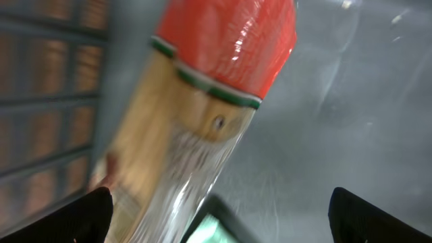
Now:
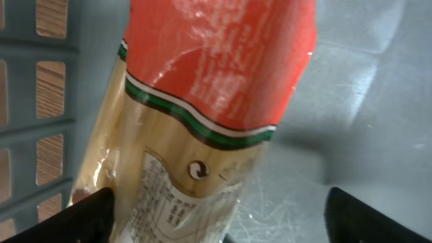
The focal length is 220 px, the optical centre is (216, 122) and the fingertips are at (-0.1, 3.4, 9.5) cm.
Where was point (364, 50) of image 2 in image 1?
[330, 50]
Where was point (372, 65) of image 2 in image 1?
[336, 62]
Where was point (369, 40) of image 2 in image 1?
[334, 43]
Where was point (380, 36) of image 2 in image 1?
[341, 41]
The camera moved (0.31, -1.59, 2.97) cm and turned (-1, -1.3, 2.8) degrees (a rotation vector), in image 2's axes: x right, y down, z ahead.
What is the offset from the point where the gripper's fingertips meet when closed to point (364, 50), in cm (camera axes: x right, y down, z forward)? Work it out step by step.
Same point in image 1: (330, 50)
Lens distortion: small
Corrected for the turn = (330, 50) rotated by (1, 1.3, -2.8) degrees = (333, 39)
Parallax in x = 333 - 364 = -31 px
Pixels from centre = 333 - 216 = 117 px
Depth = (focal length * move right - pixels from centre * move ahead) / parallax = (220 * 0.31 - 117 * 2.97) / (-31) = (68.2 - 347.49) / (-31) = -279.29 / (-31) = 9.0 cm
Right of the camera = (x - centre x) * depth / focal length = (364 - 216) * 9.0 / 220 = 6.1 cm
Down from the camera = (y - centre y) * depth / focal length = (50 - 122) * 9.0 / 220 = -2.9 cm
From the fingertips = (right, down, depth) - fingertips = (6.1, -2.9, 9.0) - (-0.1, 3.4, 9.5) = (6.2, -6.3, -0.5) cm
Would closing now pinch that exact spot? no
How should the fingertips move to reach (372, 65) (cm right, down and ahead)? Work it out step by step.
Same point in image 1: (336, 62)
Lens distortion: small
Corrected for the turn = (336, 62) rotated by (1, 1.3, -2.8) degrees = (340, 51)
Parallax in x = 340 - 372 = -32 px
Pixels from centre = 340 - 216 = 124 px
Depth = (focal length * move right - pixels from centre * move ahead) / parallax = (220 * 0.31 - 124 * 2.97) / (-32) = (68.2 - 368.28) / (-32) = -300.08 / (-32) = 9.4 cm
Right of the camera = (x - centre x) * depth / focal length = (372 - 216) * 9.4 / 220 = 6.7 cm
Down from the camera = (y - centre y) * depth / focal length = (65 - 122) * 9.4 / 220 = -2.4 cm
From the fingertips = (right, down, depth) - fingertips = (6.7, -2.4, 9.4) - (-0.1, 3.4, 9.5) = (6.8, -5.8, -0.1) cm
Would closing now pinch that exact spot? no
